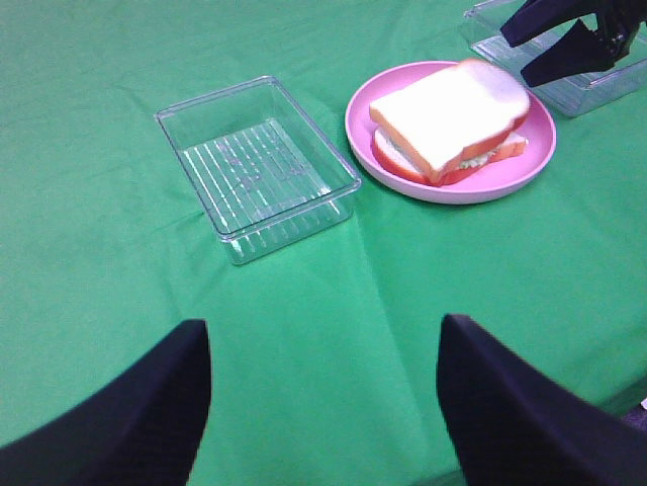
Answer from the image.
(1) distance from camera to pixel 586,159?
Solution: 51.5 cm
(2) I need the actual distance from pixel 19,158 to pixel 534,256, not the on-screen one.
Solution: 52.4 cm
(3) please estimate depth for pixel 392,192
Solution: 49.0 cm
